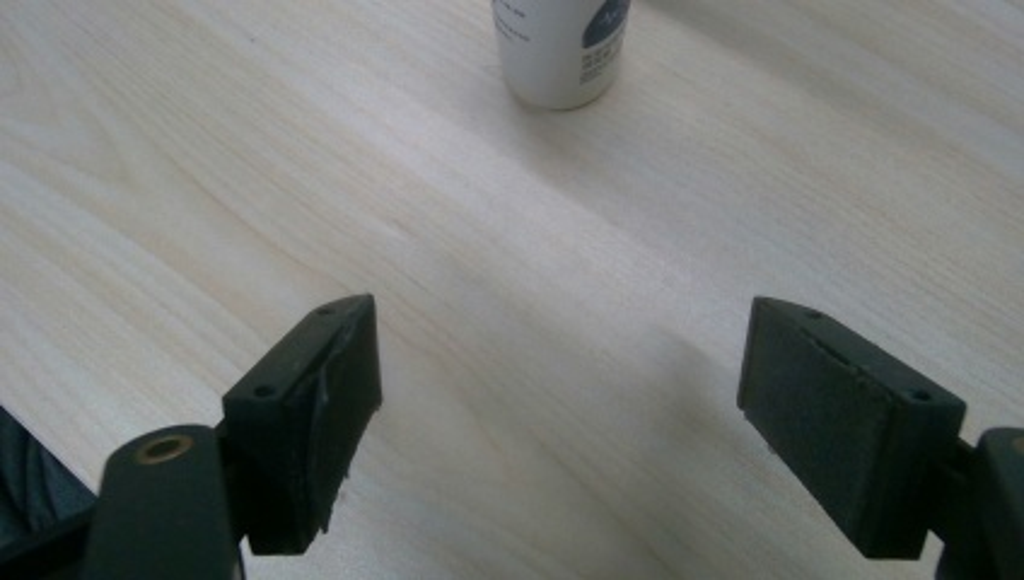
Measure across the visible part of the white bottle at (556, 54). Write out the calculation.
Real span ≈ 2.7 cm
Endpoints: (501, 54), (617, 54)
Span in the image = 617 − 501 = 116 px
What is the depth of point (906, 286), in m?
0.120
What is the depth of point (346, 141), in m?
0.137
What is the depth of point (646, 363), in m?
0.121
